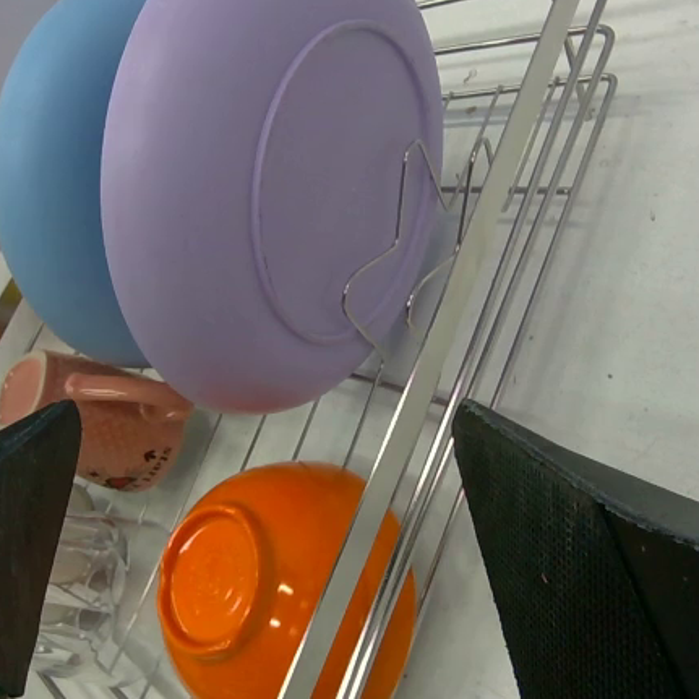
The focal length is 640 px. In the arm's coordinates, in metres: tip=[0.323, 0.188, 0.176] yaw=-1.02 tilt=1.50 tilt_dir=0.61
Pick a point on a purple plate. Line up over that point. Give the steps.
Purple plate: pixel (274, 94)
Spot straight below the gripper: (389, 470)
Offset right in the image ≈ 0.009 m (measured parallel to the ground, though from here the point appears left of the landing spot)
Offset up in the image ≈ 0.100 m
Image right, in the arm's axes = (cos(yaw), sin(yaw)) = (cos(-1.02), sin(-1.02)) = (0.523, -0.852)
Image up, in the arm's axes = (-sin(yaw), cos(yaw)) = (0.852, 0.523)
Move = offset right × image right + offset up × image up = 0.009 × (0.523, -0.852) + 0.100 × (0.852, 0.523) = (0.090, 0.045) m
Target = tip + move = (0.323, 0.188) + (0.090, 0.045) = (0.413, 0.233) m
Distance to move = √(0.090² + 0.045²) = 0.101 m
Lined up before moving (within 0.02 m)? 0.101 ≥ 0.02, so no
